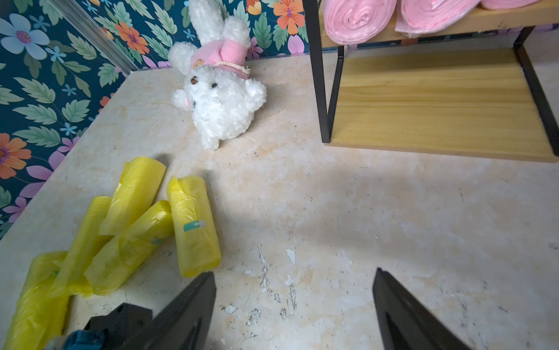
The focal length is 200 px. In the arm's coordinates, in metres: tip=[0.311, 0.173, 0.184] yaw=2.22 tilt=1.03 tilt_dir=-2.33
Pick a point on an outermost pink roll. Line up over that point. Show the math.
Outermost pink roll: pixel (356, 19)
Where the gripper would land: (329, 293)
Offset right in the image ≈ 0.051 m
Offset up in the image ≈ 0.155 m
Image right, in the arm's axes = (cos(yaw), sin(yaw)) = (cos(2.22), sin(2.22)) = (-0.605, 0.797)
Image up, in the arm's axes = (-sin(yaw), cos(yaw)) = (-0.797, -0.605)
Move = offset right · image right + offset up · image up = 0.051 · (-0.605, 0.797) + 0.155 · (-0.797, -0.605) = (-0.154, -0.053) m
Target = tip + move = (0.311, 0.173) + (-0.154, -0.053) = (0.157, 0.120) m
Length of the move = √((-0.154)² + (-0.053)²) = 0.163 m
Lined up already (within 0.02 m)? 0.163 ≥ 0.02, so no
